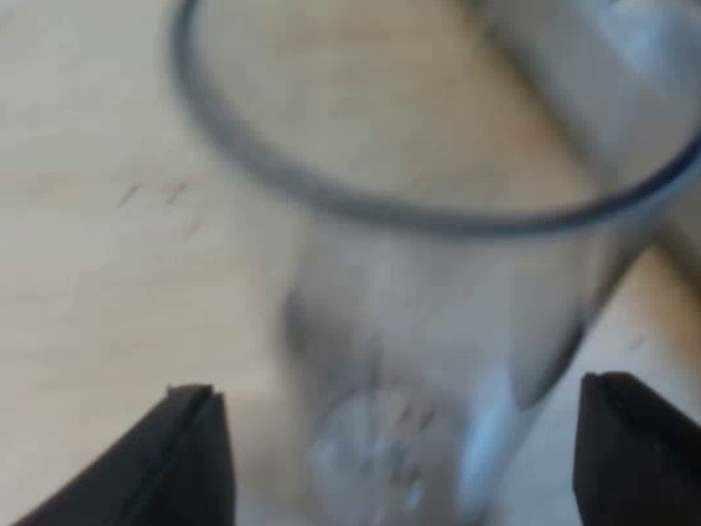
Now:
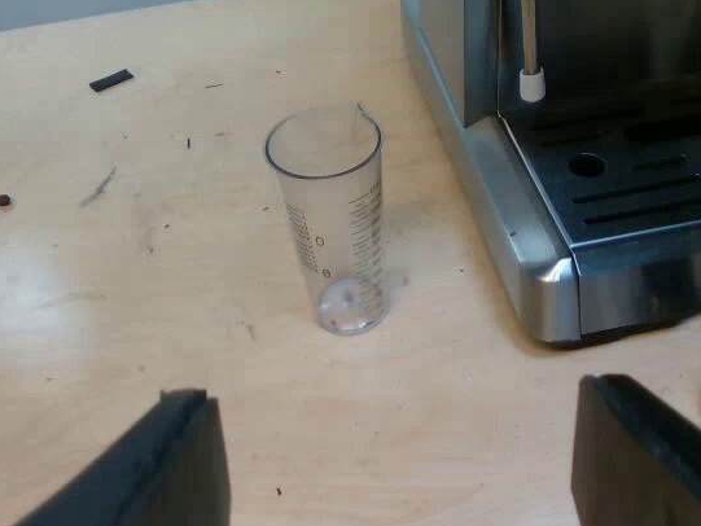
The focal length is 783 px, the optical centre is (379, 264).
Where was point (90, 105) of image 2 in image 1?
out of view
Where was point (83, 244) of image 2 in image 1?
out of view
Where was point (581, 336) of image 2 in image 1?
out of view
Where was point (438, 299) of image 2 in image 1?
hidden
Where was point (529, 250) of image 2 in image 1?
out of view
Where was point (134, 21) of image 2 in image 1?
out of view
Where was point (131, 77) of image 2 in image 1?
out of view
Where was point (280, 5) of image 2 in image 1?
out of view
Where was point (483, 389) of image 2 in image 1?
out of view
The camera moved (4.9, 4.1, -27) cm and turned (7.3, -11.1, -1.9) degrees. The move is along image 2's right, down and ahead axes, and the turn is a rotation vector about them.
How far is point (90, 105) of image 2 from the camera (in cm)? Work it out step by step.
Same point in image 1: out of view, so can't triangulate
Depth by eye: about 58.8 cm
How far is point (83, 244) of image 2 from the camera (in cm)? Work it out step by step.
Same point in image 1: out of view, so can't triangulate
Depth by eye: about 48.3 cm
